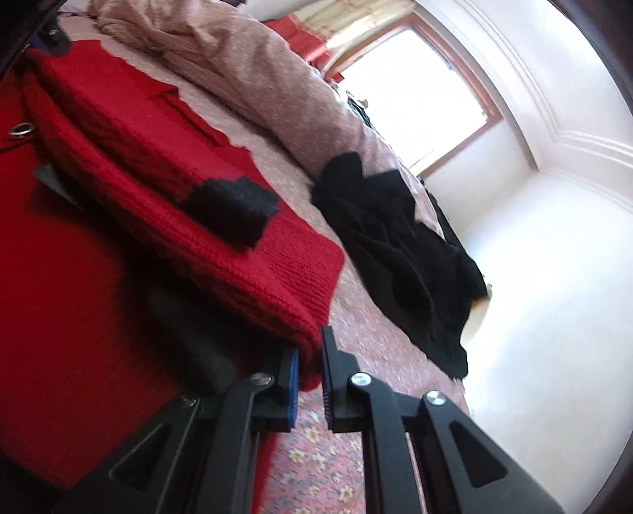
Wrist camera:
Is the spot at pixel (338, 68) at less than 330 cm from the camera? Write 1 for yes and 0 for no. 1
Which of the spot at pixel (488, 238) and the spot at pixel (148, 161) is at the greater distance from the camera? spot at pixel (488, 238)
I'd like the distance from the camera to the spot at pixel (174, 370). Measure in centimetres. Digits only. 8.1
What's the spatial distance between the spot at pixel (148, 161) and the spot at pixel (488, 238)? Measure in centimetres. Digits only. 265.4
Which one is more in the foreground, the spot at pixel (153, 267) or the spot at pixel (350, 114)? spot at pixel (153, 267)
